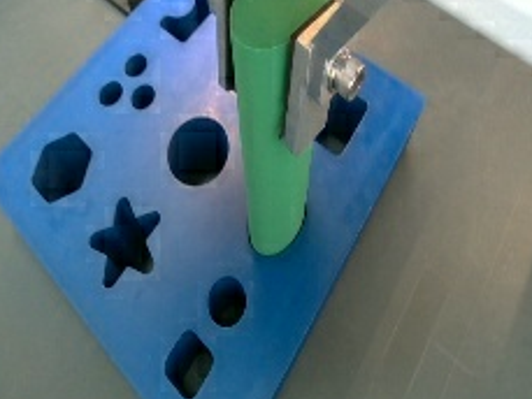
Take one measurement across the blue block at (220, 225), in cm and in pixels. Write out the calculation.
True size ≈ 23.0 cm
Edge pixels: (41, 113), (328, 292)
Size in the image = √((328 - 41)² + (292 - 113)²) = 338 px
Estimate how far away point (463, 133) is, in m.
0.30
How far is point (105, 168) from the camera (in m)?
0.25
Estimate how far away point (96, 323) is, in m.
0.21
